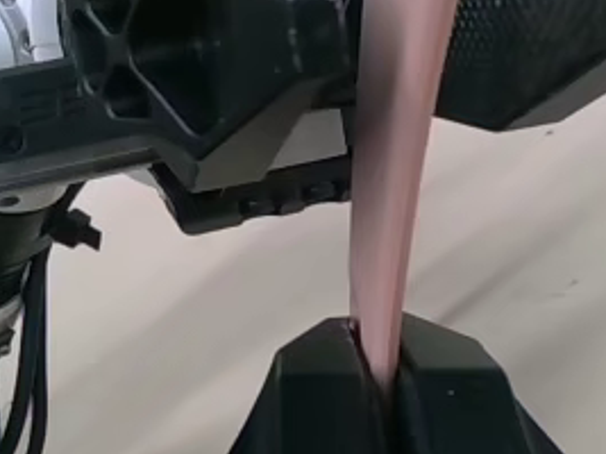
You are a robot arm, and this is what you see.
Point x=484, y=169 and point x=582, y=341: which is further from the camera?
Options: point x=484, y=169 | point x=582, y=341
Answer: point x=484, y=169
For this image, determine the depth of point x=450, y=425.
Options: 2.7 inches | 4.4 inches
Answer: 2.7 inches
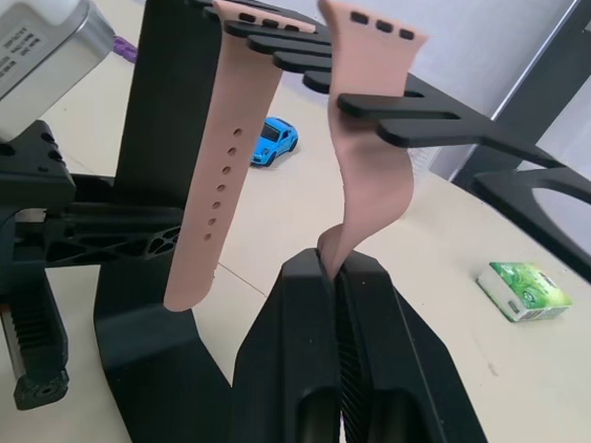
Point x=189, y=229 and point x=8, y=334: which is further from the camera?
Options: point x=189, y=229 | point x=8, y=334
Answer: point x=189, y=229
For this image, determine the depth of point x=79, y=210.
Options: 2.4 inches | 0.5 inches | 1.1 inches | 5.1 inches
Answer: 5.1 inches
